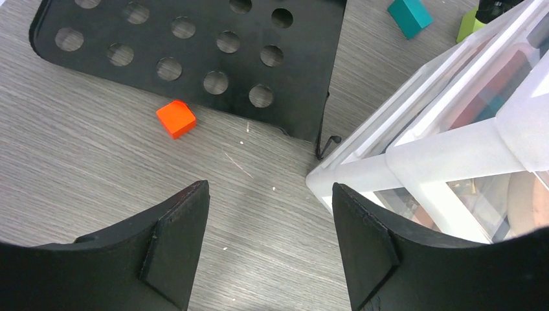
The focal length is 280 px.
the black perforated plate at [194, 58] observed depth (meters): 0.257
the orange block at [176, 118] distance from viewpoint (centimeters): 24.3
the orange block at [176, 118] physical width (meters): 0.028
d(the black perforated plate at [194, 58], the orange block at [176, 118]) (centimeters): 6.0
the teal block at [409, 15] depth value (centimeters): 34.2
